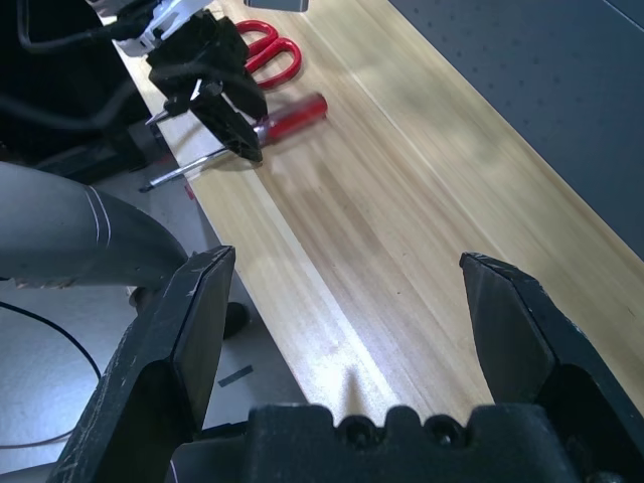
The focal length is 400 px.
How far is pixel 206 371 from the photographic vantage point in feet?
0.318

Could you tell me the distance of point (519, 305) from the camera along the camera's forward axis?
0.310ft

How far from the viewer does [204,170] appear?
1.149 ft

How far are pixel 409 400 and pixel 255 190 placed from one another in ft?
0.670

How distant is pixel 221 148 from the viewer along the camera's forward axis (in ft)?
1.181

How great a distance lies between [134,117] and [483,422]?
1194 mm

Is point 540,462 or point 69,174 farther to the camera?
point 69,174

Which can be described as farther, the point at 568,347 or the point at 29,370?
the point at 29,370

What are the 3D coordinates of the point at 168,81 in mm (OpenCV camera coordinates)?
(-105, -114, 280)

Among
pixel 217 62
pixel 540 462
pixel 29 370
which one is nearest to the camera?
pixel 540 462

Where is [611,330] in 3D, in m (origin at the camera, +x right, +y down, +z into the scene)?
(0.221, 0.066, 0.301)

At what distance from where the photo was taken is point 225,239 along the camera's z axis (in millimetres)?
325

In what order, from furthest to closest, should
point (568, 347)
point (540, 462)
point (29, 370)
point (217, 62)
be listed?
point (29, 370) > point (217, 62) > point (568, 347) > point (540, 462)

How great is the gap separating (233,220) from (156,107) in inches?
5.74

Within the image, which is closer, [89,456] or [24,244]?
[89,456]

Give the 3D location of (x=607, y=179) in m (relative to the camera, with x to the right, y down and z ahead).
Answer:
(0.233, -0.051, 0.321)

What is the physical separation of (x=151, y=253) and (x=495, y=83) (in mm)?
396

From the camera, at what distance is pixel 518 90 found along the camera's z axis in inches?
13.98

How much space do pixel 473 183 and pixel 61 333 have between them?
935mm

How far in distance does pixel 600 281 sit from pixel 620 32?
17.9 cm

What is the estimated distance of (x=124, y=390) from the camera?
0.071 metres

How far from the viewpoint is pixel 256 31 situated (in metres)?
0.423

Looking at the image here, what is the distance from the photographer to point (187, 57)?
273 mm
